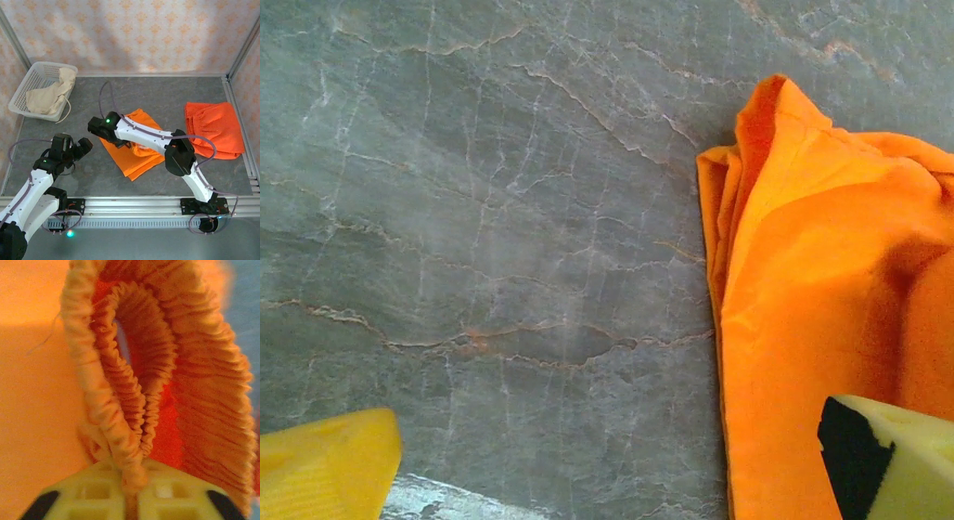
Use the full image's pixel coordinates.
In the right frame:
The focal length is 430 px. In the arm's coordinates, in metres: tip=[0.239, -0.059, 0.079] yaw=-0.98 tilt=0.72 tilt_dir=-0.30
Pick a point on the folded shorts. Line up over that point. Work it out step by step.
Folded shorts: pixel (813, 326)
Spot straight below the gripper: (497, 355)
Gap right in the image: about 0.173 m
Gap up in the image: about -0.006 m, ignoring height (the point only appears above the landing spot because of the viewpoint)
Image right, in the arm's axes = (cos(yaw), sin(yaw)) = (cos(-0.98), sin(-0.98)) = (0.557, -0.830)
Image up, in the arm's axes = (-sin(yaw), cos(yaw)) = (0.830, 0.557)
Move = gap right * image right + gap up * image up = 0.173 * (0.557, -0.830) + (-0.006) * (0.830, 0.557) = (0.091, -0.147) m
New position = tip + move = (0.239, -0.059) + (0.091, -0.147) = (0.330, -0.206) m
Distance to move = sqrt(0.091^2 + (-0.147)^2) = 0.173 m
Lined up before the move (within 0.02 m)? 0.173 >= 0.02, so no
